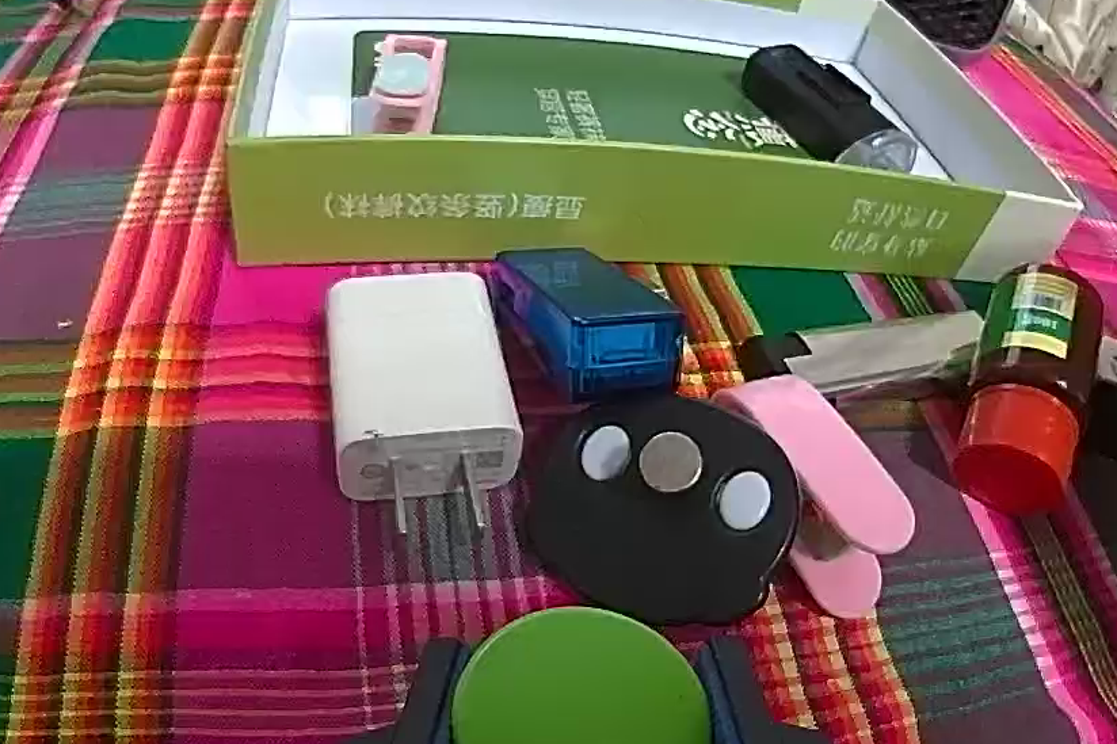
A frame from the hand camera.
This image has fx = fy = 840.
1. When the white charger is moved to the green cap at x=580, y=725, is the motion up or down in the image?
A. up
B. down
B. down
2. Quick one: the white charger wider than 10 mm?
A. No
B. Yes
B. Yes
